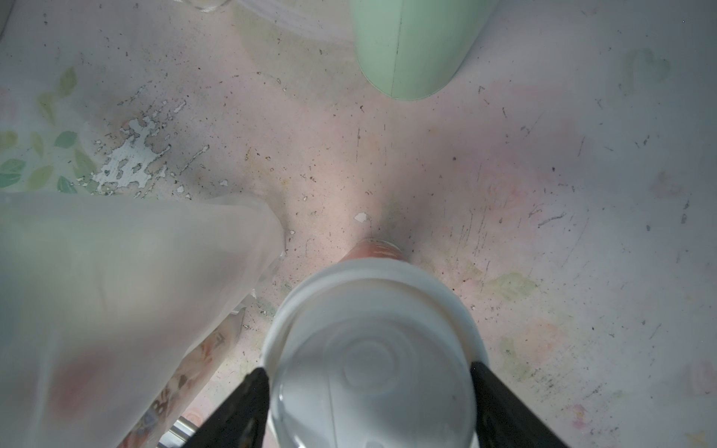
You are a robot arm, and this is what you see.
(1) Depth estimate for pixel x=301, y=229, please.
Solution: 264 millimetres.
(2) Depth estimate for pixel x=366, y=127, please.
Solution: 249 millimetres.
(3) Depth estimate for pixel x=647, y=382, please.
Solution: 264 millimetres.
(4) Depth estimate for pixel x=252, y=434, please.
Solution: 82 millimetres.
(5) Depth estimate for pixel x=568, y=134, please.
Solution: 241 millimetres.
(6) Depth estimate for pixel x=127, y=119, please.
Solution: 261 millimetres.
